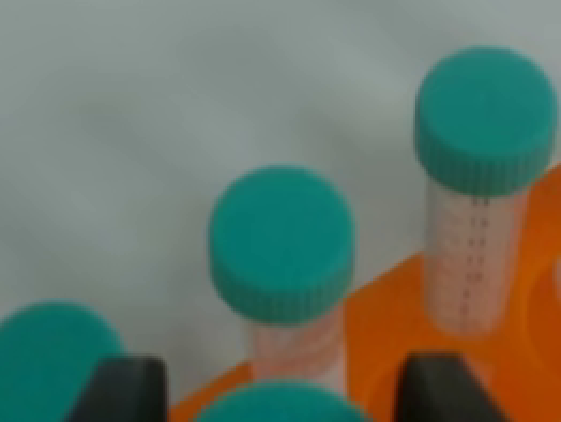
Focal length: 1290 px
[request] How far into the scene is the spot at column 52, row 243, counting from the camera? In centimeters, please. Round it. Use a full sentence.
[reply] From the viewpoint of this photo, the spot at column 52, row 243 is 34 centimeters away.
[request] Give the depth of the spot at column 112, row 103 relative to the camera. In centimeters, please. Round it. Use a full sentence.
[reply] The spot at column 112, row 103 sits 36 centimeters from the camera.
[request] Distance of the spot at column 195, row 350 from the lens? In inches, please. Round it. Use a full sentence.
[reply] The z-distance from the camera to the spot at column 195, row 350 is 13 inches.
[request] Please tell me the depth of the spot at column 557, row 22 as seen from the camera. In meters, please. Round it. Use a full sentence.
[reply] Along the camera's viewing axis, the spot at column 557, row 22 is 0.37 meters out.
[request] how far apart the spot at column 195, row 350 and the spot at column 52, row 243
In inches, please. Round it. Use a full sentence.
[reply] A straight line from the spot at column 195, row 350 to the spot at column 52, row 243 would be 2 inches long.
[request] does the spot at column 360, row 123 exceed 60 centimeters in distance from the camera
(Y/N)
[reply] N
